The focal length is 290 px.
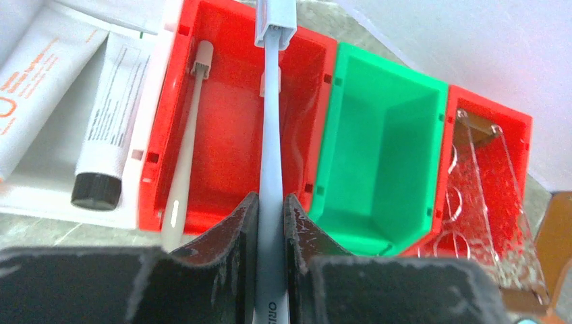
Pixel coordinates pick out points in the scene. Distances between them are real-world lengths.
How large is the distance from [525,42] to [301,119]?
0.228 m

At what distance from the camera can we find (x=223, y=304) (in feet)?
0.192

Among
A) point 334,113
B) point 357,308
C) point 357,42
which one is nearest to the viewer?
point 357,308

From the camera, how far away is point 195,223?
0.226m

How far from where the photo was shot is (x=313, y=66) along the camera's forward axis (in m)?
0.248

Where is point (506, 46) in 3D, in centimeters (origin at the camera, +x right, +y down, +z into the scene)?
(21.8, -11.6, 28.4)

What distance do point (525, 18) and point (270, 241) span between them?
305 mm

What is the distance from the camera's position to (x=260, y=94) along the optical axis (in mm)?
287

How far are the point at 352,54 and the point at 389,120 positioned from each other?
0.377 feet

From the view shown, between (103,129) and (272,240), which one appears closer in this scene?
(272,240)

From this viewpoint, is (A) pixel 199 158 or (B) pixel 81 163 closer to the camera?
(B) pixel 81 163

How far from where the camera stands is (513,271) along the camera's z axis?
9.91 inches

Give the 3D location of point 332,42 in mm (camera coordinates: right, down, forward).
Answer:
(38, -97, 233)

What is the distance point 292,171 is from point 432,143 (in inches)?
5.27

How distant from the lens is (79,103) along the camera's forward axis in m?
0.238

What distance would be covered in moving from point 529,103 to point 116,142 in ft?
1.371

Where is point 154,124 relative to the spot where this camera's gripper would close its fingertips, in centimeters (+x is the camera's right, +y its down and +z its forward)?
(-7.9, -4.3, 3.9)

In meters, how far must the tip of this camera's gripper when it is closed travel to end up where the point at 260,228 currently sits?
0.032

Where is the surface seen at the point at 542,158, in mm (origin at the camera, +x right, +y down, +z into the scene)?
(348, -8, 389)

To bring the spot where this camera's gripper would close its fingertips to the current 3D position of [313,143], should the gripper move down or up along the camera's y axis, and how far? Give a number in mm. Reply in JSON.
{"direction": "up", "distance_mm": 33}

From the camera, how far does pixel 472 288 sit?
0.032 meters

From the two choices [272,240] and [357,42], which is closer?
[272,240]

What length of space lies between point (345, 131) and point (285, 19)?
0.179m

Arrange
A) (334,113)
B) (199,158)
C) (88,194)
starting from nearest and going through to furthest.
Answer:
(88,194), (334,113), (199,158)

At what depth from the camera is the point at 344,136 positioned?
32.1 centimetres

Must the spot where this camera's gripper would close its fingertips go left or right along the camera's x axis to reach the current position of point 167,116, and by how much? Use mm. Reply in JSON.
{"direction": "left", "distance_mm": 72}

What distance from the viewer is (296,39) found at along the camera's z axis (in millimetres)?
230
